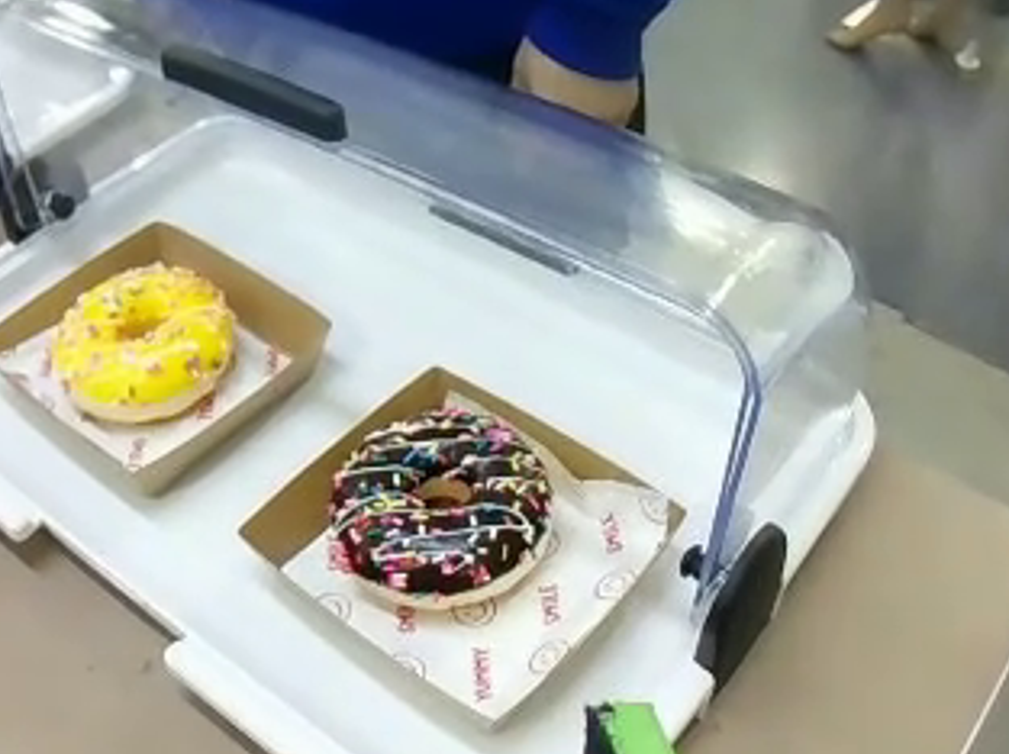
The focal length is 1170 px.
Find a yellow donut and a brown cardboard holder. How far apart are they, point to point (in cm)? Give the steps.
Yellow donut: at (143, 343), depth ≈ 56.8 cm
Brown cardboard holder: at (272, 314), depth ≈ 59.3 cm
Offset in the image plane ≈ 6.4 cm
Depth offset = 59.3 - 56.8 = 2.5 cm
Straight-line distance = √(offset in the image plane² + depth offset²) = √(6.4² + 2.5²) = 6.9 cm
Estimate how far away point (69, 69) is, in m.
0.584
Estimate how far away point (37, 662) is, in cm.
49.1
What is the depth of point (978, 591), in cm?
46.5
